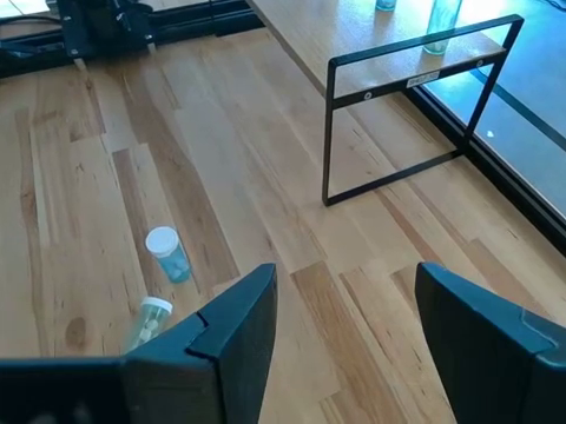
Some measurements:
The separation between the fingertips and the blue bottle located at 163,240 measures 26 centimetres.
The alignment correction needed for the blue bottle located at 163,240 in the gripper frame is 14 centimetres to the left and 8 centimetres down.
